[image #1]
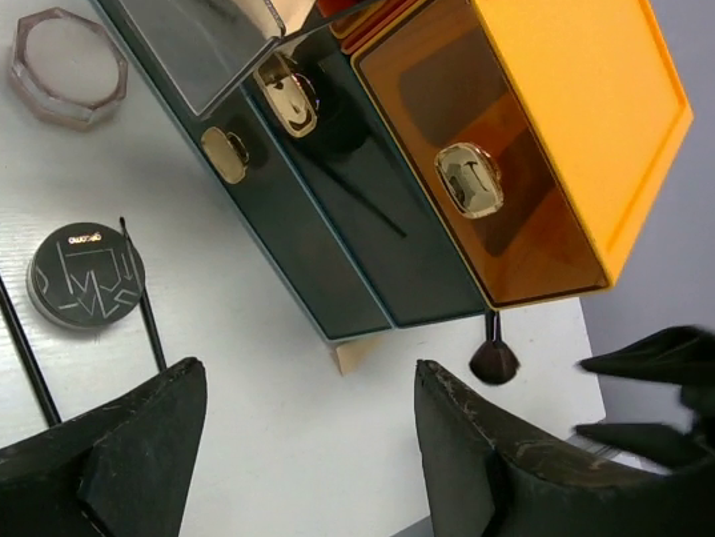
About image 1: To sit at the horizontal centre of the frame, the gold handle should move left.
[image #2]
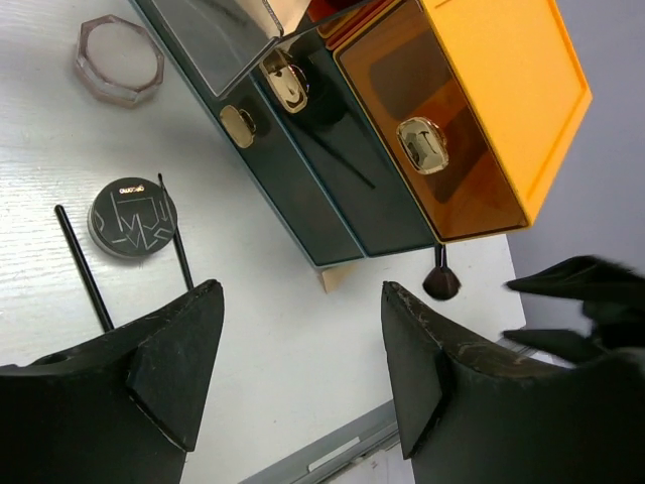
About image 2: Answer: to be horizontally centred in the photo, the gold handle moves left.
